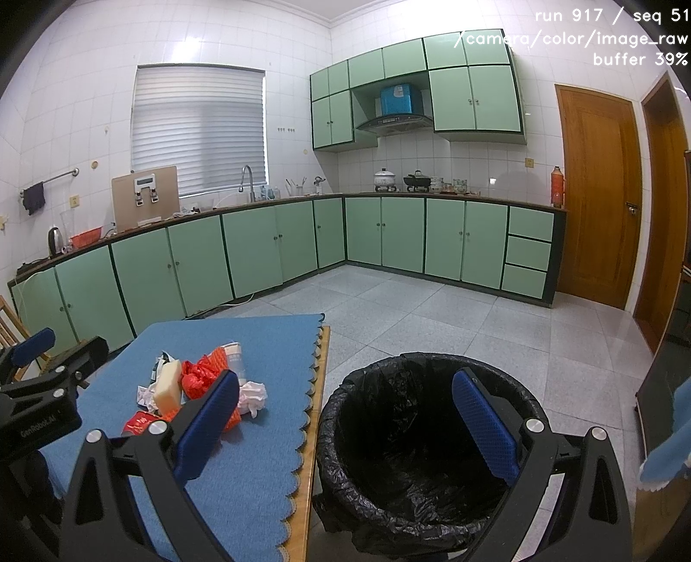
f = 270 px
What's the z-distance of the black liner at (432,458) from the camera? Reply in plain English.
The estimated depth of the black liner at (432,458) from the camera is 1.4 feet.
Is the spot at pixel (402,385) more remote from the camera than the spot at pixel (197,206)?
No
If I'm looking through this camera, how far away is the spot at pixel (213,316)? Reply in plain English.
In this image, the depth of the spot at pixel (213,316) is roughly 6.2 feet.
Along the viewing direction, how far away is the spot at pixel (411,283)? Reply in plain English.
From the viewpoint of this photo, the spot at pixel (411,283) is 7.7 feet away.
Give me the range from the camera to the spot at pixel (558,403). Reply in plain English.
In this image, the depth of the spot at pixel (558,403) is roughly 2.8 feet.
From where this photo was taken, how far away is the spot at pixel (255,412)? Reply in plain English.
The range from the camera to the spot at pixel (255,412) is 1.2 feet.
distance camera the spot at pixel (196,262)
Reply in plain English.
From the lens, the spot at pixel (196,262) is about 5.7 feet away.
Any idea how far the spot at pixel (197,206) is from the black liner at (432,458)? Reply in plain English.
The straight-line distance between the spot at pixel (197,206) and the black liner at (432,458) is 7.1 feet.
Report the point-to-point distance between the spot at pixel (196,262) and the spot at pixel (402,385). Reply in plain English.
Measured in 3D, the distance from the spot at pixel (196,262) to the spot at pixel (402,385) is 5.9 feet.
